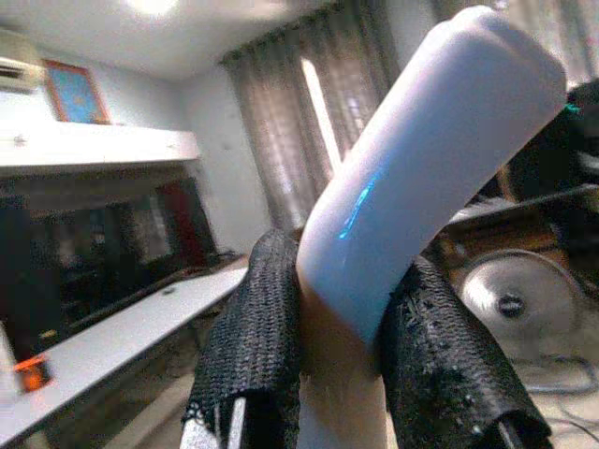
The scene depth at point x=366, y=253 is 7 centimeters.
Between point x=502, y=62 and point x=366, y=253, the distance is 4 centimeters.
Point x=387, y=330 sits 7 centimeters from the camera.
